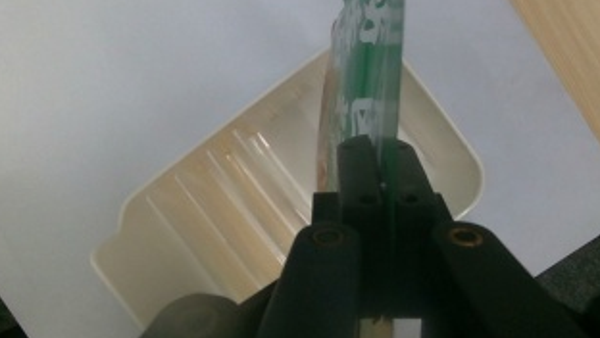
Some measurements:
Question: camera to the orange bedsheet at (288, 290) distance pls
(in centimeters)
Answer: Not visible.

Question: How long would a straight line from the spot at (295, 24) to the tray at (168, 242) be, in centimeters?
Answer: 20.0 centimetres.

